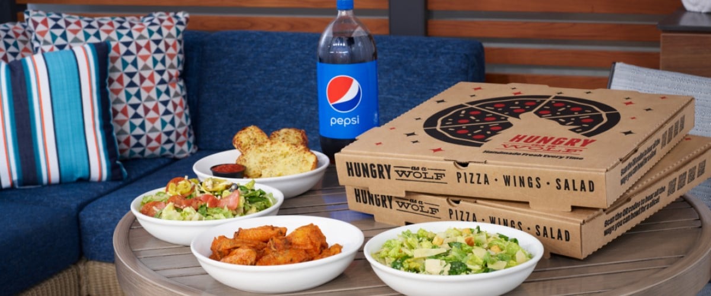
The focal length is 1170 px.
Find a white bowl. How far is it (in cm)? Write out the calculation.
Pixel: (193, 227)
Edge pixels: (143, 227), (280, 206)
Size in pixels = sqrt((280 - 143)**2 + (227 - 206)**2) = 139 px
Physical size ~ 20.1 cm
Depth = focal length * physical size / size in pixels = 1170 * 20.1 / 139 = 169.2 cm
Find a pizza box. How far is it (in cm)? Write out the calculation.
Pixel: (519, 145)
Edge pixels: (335, 156), (690, 128)
Size in pixels = sqrt((690 - 335)**2 + (156 - 128)**2) = 356 px
Physical size ~ 52.5 cm
Depth = focal length * physical size / size in pixels = 1170 * 52.5 / 356 = 172.5 cm
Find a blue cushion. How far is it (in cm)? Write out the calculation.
Pixel: (292, 80)
Edge pixels: (189, 91), (482, 61)
Size in pixels = sqrt((482 - 189)**2 + (91 - 61)**2) = 295 px
Physical size ~ 74.5 cm
Depth = focal length * physical size / size in pixels = 1170 * 74.5 / 295 = 295.5 cm
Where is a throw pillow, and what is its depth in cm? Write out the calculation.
Pixel: (133, 75)
Edge pixels: (31, 10), (195, 148)
Size in pixels = sqrt((195 - 31)**2 + (148 - 10)**2) = 214 px
Physical size ~ 53.4 cm
Depth = focal length * physical size / size in pixels = 1170 * 53.4 / 214 = 292.0 cm
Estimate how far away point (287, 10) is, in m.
3.42
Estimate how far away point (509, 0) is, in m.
3.11
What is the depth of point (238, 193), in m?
1.75
